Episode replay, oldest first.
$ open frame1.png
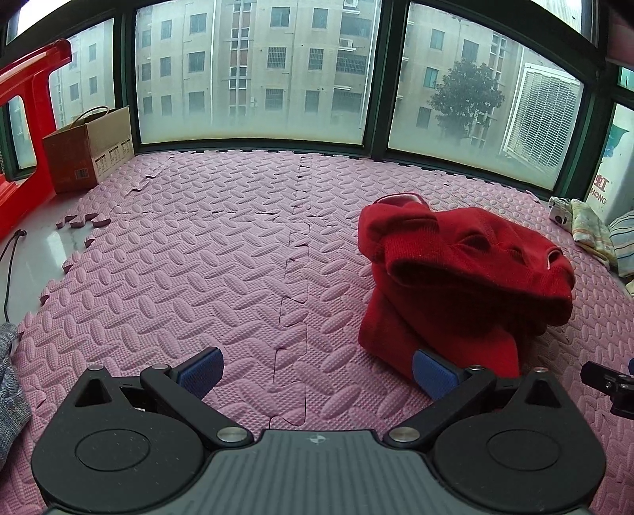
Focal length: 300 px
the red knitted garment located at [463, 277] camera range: 17.0 centimetres.
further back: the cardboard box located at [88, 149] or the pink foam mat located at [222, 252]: The cardboard box.
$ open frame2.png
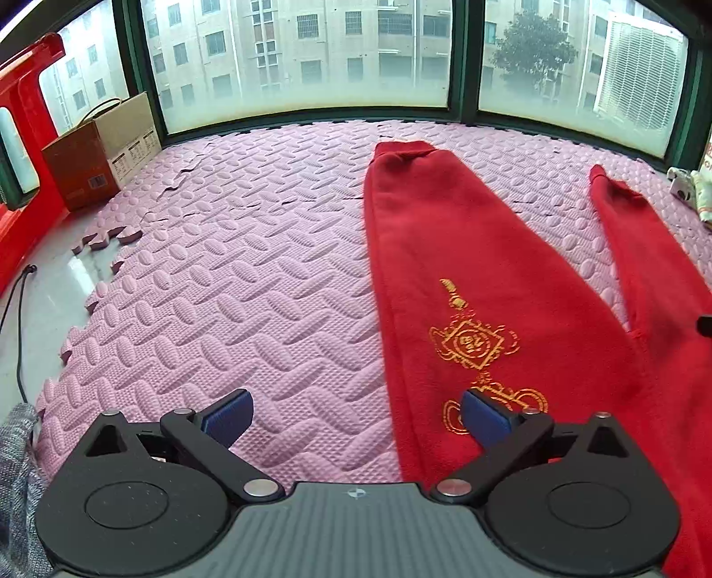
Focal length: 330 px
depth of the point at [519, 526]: 4.4 centimetres.
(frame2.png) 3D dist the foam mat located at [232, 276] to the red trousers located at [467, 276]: 17.2 centimetres.
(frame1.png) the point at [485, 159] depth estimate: 63.6 centimetres.
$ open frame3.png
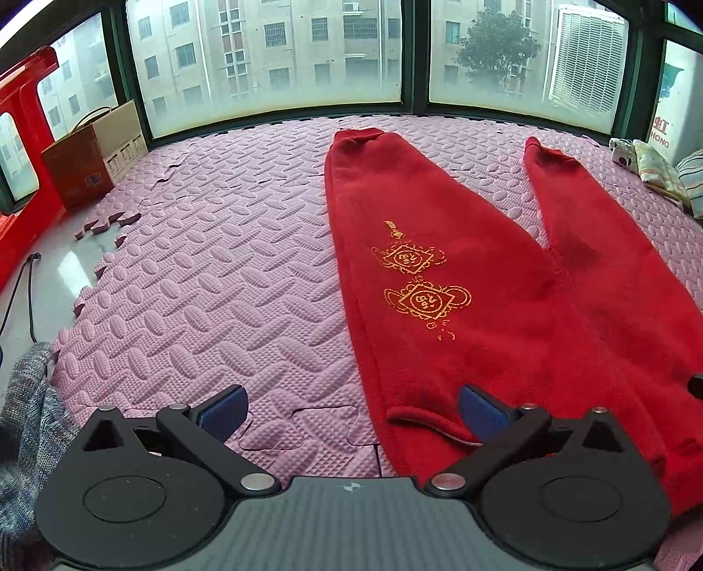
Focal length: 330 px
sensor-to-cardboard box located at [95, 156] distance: 38.5 centimetres.
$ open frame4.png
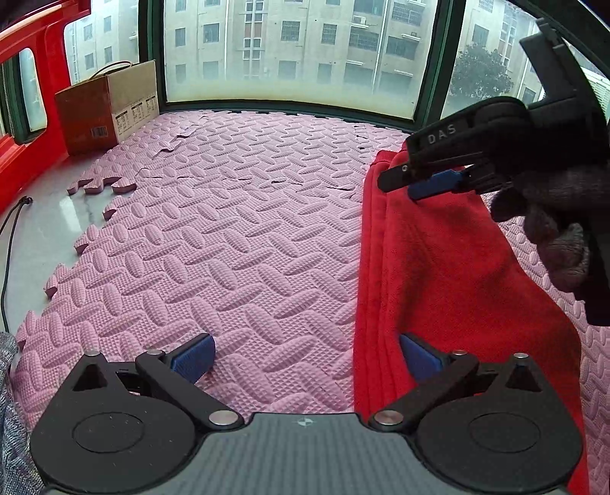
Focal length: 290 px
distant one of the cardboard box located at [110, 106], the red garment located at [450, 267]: The cardboard box.
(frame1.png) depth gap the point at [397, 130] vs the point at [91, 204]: 22.4 centimetres.
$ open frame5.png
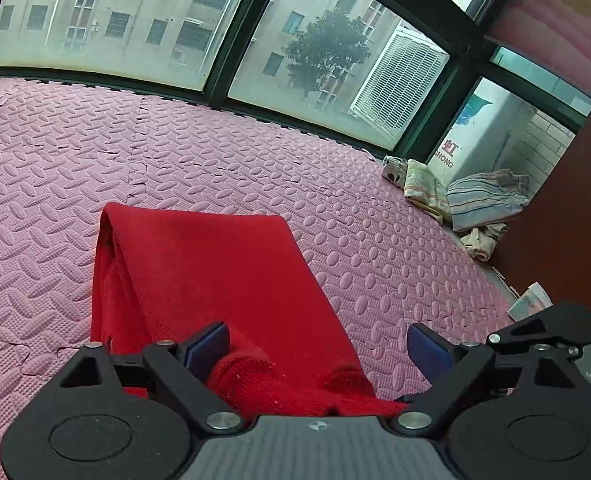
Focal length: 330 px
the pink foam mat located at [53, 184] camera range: 28.3 centimetres.
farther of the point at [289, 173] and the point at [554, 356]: The point at [289, 173].
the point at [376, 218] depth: 54.7 centimetres.
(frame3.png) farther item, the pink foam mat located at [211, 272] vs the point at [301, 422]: The pink foam mat located at [211, 272].
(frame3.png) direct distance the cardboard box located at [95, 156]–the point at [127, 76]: 22.9 centimetres.
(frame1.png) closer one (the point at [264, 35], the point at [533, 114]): The point at [264, 35].
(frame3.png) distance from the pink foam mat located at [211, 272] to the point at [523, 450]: 24.9 centimetres.
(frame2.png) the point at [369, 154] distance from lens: 38.2 centimetres.
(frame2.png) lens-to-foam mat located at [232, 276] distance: 23.8 centimetres.
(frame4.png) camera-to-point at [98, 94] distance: 30.8 centimetres.
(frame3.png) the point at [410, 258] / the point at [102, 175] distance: 55.6 centimetres.
